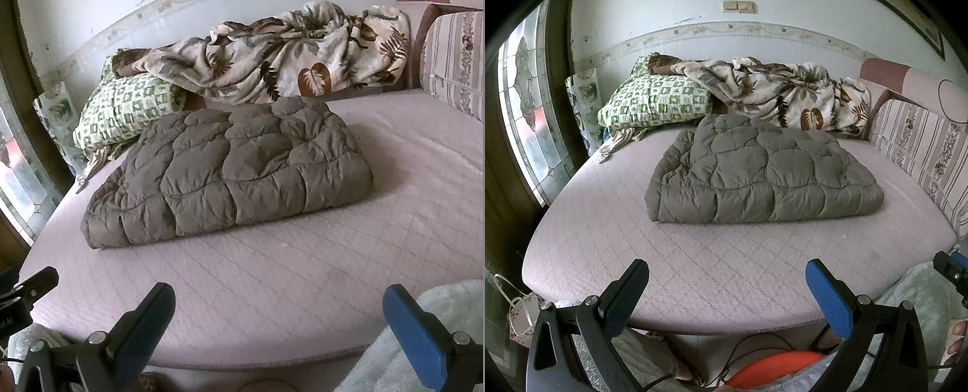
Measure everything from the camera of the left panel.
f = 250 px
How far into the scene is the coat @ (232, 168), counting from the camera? It's about 36.1cm away.
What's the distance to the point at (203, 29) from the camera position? It's 92.1cm away.
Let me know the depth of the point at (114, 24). I'd say 89.7cm.
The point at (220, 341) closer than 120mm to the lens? No.
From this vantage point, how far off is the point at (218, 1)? Around 83.9cm.
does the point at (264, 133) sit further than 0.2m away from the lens Yes.
